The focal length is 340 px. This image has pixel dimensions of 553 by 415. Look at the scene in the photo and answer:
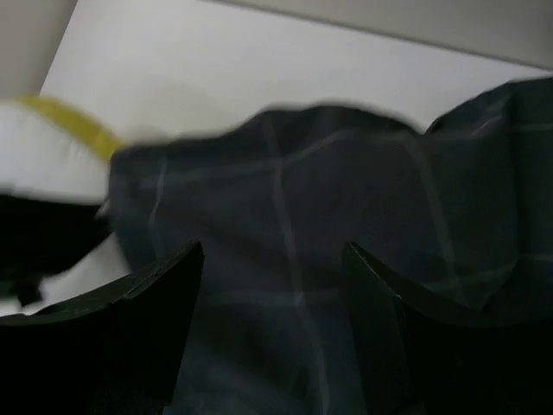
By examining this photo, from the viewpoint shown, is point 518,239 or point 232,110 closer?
point 518,239

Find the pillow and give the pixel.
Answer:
(43, 156)

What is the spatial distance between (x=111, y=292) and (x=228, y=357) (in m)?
0.199

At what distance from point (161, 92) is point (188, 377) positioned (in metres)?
0.374

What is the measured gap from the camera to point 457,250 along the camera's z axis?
0.235m

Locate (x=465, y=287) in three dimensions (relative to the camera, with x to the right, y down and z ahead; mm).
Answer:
(122, 56, 227)

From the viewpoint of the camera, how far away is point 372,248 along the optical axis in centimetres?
25.1

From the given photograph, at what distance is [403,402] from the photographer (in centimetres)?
7.5

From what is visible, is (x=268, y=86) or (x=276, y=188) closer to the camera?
(x=276, y=188)

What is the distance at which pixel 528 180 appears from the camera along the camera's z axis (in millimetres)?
250

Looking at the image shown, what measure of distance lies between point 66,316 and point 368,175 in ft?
0.765

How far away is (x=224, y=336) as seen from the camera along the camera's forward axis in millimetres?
265

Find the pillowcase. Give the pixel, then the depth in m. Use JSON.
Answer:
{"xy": [302, 190], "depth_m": 0.283}

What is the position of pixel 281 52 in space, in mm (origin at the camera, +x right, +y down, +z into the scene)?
(-3, -174, 386)

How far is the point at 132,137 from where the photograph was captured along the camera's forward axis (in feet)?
1.604

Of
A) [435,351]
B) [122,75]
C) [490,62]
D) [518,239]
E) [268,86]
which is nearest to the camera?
[435,351]

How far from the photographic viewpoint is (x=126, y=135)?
0.496 meters

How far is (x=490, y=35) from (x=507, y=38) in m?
0.013

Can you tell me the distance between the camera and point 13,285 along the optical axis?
0.724 feet
